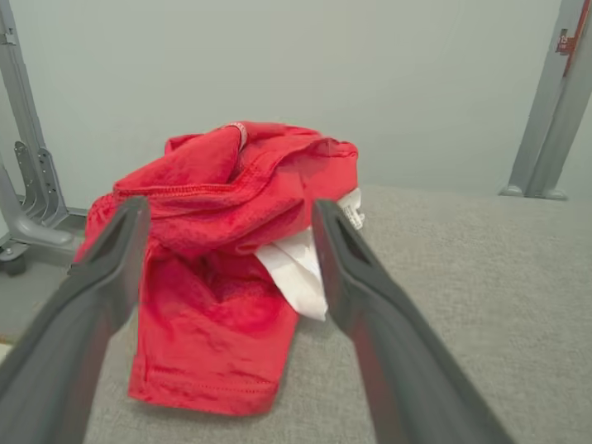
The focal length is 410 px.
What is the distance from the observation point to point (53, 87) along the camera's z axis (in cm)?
77.4

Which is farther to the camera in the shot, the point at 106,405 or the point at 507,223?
the point at 507,223

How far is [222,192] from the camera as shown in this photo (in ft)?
0.84

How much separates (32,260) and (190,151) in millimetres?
831

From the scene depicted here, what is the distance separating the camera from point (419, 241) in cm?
38.8

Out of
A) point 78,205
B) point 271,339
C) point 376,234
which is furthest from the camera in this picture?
point 78,205

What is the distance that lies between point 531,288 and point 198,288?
25.0cm

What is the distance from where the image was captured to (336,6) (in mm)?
649

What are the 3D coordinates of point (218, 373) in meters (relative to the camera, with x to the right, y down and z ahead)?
(-0.046, 0.090, 0.241)

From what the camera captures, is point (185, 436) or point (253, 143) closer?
point (185, 436)

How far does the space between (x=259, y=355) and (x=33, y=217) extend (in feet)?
2.89

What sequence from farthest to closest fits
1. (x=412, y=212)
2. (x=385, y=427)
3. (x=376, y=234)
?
(x=412, y=212)
(x=376, y=234)
(x=385, y=427)

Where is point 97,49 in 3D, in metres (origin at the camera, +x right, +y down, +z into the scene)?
(-0.390, -0.346, 0.720)

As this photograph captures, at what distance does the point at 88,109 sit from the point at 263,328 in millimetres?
746

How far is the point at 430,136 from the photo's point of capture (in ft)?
2.45

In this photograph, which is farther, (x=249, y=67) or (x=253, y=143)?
(x=249, y=67)

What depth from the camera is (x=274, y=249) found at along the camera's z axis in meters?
0.30

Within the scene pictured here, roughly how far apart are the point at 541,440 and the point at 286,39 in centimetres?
63.3

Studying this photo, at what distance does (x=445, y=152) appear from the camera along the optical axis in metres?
0.76

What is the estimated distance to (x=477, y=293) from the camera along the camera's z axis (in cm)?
33.4

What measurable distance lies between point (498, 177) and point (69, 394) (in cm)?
81.8

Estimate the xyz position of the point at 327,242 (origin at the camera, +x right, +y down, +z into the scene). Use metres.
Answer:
(0.007, 0.005, 0.097)

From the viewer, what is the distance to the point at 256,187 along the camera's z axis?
274 mm
